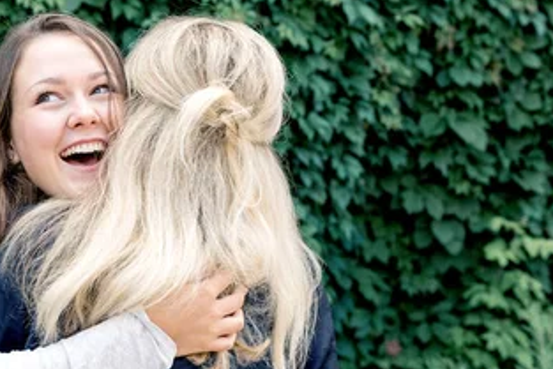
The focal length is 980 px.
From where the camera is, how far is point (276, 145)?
4.10 meters

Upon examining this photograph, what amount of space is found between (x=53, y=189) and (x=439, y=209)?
317 cm

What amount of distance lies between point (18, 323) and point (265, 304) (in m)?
0.46

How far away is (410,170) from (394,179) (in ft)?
0.39

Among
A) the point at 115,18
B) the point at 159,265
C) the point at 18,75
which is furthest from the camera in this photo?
the point at 115,18

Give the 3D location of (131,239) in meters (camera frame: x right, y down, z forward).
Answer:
(-0.25, 0.09, 1.66)

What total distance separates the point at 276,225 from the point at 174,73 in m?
0.34

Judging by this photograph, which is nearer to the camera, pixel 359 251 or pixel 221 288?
pixel 221 288

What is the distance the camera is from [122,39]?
3.88 metres

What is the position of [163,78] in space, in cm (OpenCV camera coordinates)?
(-20, -19, 177)

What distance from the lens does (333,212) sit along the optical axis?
4.54 metres

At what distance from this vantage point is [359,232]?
4774 mm

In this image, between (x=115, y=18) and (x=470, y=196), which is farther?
(x=470, y=196)

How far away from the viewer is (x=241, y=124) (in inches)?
69.4

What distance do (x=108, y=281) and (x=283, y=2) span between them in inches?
107

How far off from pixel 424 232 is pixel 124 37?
1.93 meters

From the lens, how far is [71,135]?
197 cm

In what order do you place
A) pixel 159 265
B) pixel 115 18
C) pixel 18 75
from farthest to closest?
pixel 115 18, pixel 18 75, pixel 159 265

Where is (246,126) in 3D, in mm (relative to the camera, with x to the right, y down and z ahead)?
(-55, -105, 1774)

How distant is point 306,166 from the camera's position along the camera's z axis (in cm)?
435

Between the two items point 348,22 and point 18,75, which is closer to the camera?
point 18,75

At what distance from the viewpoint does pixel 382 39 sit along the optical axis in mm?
4603

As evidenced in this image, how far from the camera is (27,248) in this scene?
1714 mm
